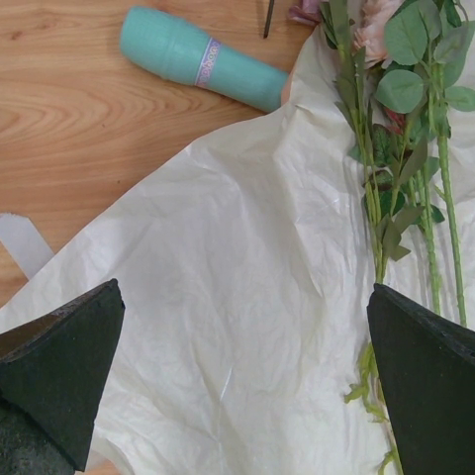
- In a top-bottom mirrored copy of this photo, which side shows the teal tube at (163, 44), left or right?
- Left.
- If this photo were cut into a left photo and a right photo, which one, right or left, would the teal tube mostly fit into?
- Left.
